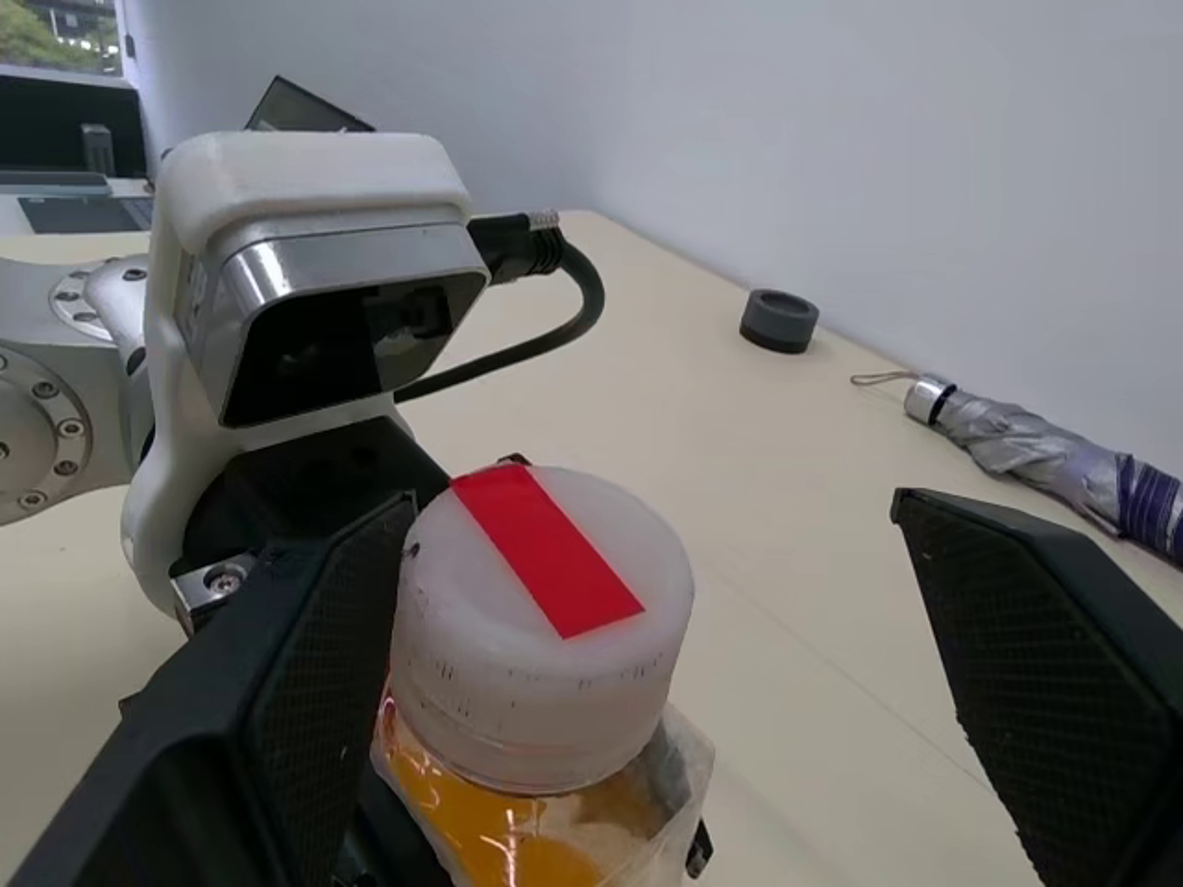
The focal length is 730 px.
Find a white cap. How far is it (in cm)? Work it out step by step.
Pixel: (531, 712)
Endpoints: (397, 607), (676, 654)
Span in pixels = sqrt((676 - 397)**2 + (654 - 607)**2) = 283 px
Physical span ~ 3.6 cm
Distance from the camera = focal length * physical span / span in pixels = 730 * 3.6 / 283 = 9.3 cm
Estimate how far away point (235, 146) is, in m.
0.106
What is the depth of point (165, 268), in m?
0.116
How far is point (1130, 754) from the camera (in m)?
0.061
